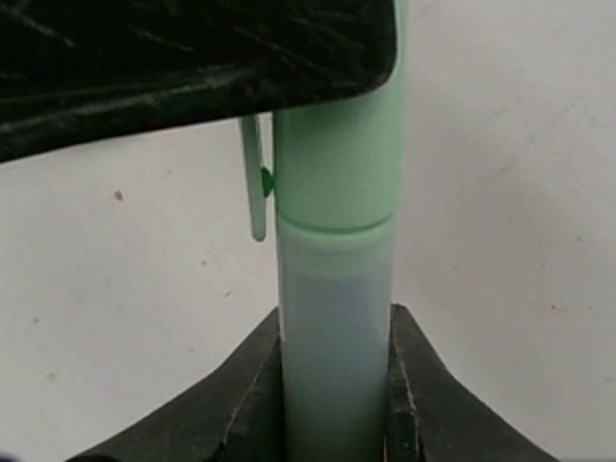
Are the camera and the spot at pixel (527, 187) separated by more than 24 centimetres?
yes

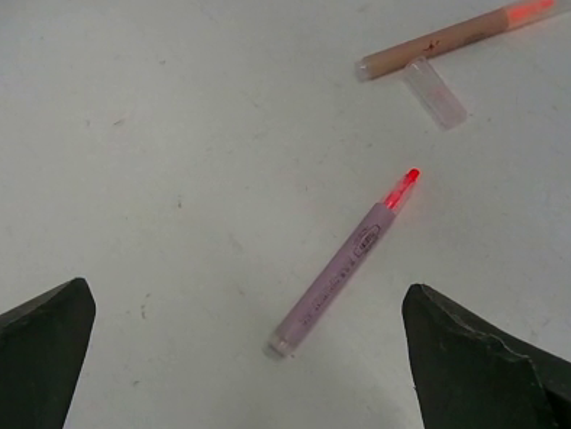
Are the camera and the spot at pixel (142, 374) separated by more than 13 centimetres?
yes

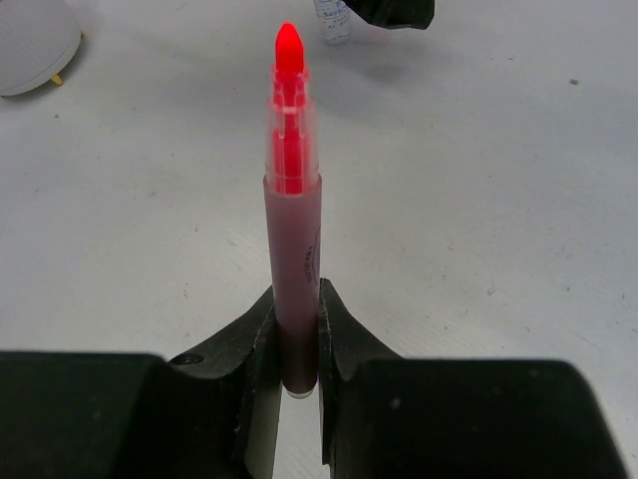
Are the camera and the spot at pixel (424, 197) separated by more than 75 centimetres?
no

